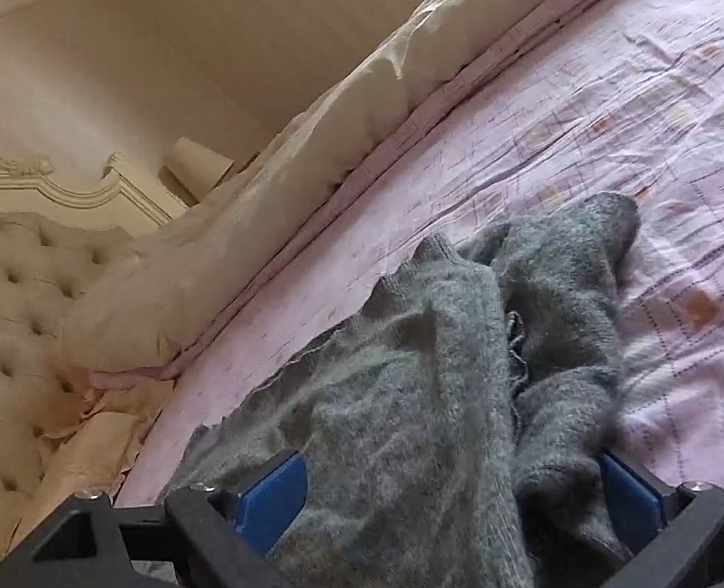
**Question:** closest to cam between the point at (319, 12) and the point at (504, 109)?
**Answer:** The point at (504, 109), by the look of it.

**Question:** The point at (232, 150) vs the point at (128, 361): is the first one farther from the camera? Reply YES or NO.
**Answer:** YES

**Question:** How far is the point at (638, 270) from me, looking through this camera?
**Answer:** It's about 17.0 centimetres away.

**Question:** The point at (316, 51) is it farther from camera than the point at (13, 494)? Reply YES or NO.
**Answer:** YES

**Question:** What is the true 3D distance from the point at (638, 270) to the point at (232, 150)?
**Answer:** Approximately 228.8 centimetres.

